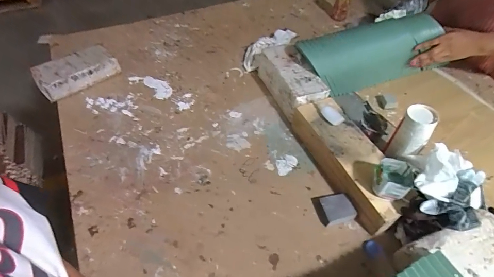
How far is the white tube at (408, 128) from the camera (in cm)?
65.8
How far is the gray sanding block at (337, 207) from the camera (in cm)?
64.0
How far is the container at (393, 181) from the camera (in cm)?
58.9
